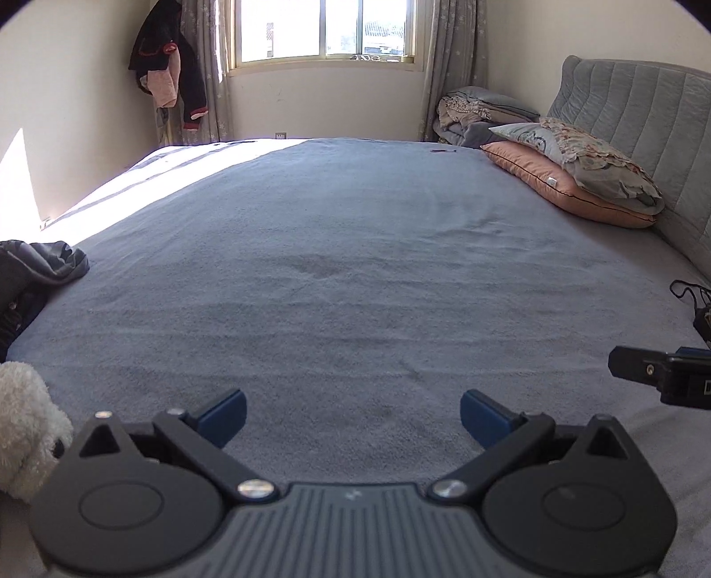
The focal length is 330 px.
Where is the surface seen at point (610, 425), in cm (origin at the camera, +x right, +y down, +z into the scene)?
(7.4, 3.2, 7.0)

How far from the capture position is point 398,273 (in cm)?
49.0

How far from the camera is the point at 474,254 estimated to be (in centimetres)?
54.3

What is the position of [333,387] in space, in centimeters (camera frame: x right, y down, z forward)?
(-2.0, 7.3, 32.2)

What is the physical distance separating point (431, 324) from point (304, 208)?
421mm

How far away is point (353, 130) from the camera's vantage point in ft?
7.438

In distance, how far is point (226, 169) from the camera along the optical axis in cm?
101.8

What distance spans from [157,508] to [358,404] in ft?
0.870

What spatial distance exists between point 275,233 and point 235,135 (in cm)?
227.3

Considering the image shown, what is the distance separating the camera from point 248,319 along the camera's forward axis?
0.398m

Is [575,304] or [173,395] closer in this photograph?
[173,395]

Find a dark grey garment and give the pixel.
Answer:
[40,262]

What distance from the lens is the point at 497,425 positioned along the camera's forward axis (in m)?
0.102

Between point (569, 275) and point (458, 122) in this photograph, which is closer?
point (569, 275)

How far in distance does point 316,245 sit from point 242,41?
258.1 cm

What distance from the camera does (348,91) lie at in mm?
2088

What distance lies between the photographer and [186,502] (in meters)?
0.052

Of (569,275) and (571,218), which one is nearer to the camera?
(569,275)
